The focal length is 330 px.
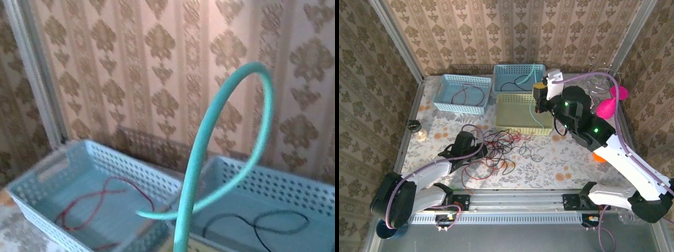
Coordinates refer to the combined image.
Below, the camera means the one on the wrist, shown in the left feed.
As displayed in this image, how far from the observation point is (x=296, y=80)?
0.548 m

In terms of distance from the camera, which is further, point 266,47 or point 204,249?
point 266,47

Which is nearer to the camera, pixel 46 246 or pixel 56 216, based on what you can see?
pixel 46 246

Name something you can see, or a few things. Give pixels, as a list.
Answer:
- red cable (97,206)
- pale green cable (194,180)
- looped dark cable (283,232)

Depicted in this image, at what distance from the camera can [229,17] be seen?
21.89 inches

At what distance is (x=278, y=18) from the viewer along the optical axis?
517 millimetres

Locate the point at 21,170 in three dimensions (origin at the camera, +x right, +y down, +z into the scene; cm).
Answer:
(-39.4, 12.2, 88.3)

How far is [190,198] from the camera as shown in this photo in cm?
8.3

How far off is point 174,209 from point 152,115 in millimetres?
265

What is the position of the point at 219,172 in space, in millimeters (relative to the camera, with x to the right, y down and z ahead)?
(108, 97, 674)

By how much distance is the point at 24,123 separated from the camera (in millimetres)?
866

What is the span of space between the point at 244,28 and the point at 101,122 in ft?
1.495

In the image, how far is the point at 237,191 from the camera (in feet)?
2.220

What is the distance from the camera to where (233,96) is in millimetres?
625

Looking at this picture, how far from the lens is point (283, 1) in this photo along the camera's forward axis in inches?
19.76

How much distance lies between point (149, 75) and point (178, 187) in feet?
0.805

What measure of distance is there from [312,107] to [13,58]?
2.219 feet

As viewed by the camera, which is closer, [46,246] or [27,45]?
[46,246]
